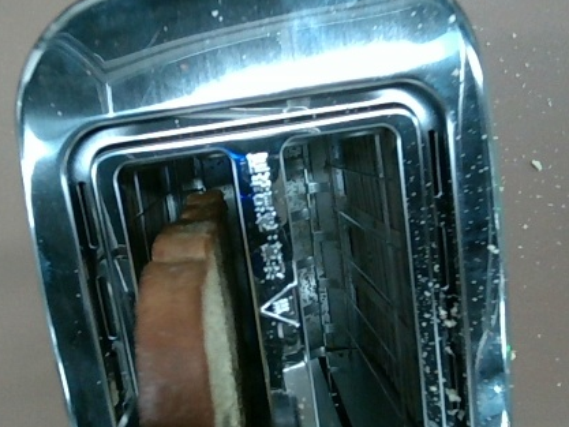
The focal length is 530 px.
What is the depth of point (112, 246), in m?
0.170
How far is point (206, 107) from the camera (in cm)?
15.8
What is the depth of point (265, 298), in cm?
17.1
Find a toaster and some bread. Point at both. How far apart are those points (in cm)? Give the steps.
Toaster: pixel (304, 85), depth ≈ 15.8 cm
Bread: pixel (186, 337), depth ≈ 11.8 cm
Difference across the image ≈ 7.4 cm
Depth difference = 15.8 - 11.8 = 4.0 cm
Straight-line distance = √(difference across the image² + depth difference²) = √(7.4² + 4.0²) = 8.4 cm
